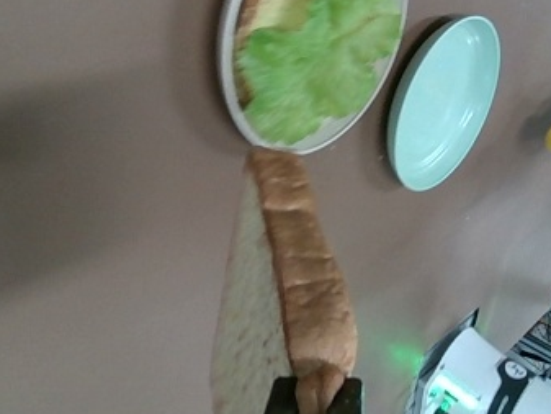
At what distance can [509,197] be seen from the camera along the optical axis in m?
1.022

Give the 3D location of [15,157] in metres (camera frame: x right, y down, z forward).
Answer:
(-0.146, -0.028, 0.378)

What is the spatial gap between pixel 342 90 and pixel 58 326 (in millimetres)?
263

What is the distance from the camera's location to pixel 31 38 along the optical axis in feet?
1.157

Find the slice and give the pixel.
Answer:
(303, 295)

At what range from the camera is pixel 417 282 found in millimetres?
880

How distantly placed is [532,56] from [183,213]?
60.5 centimetres

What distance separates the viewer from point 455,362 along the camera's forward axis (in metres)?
1.079

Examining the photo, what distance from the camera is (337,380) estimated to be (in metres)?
0.154

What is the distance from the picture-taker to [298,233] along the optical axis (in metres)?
0.192

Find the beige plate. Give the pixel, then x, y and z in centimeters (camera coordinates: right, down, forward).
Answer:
(234, 7), at (-2.6, -13.1, 41.7)

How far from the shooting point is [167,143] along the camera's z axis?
0.452 metres

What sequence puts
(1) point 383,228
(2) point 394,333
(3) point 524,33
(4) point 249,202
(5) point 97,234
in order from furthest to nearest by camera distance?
(2) point 394,333 > (3) point 524,33 > (1) point 383,228 > (5) point 97,234 > (4) point 249,202

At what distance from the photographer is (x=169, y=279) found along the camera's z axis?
51.2cm

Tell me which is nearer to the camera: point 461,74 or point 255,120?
point 255,120

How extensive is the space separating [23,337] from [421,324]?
658mm

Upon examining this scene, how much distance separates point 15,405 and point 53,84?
0.734 ft

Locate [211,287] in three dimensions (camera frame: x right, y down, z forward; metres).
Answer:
(-0.052, 0.068, 0.555)

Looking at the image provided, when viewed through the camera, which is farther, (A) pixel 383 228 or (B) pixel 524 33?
(B) pixel 524 33
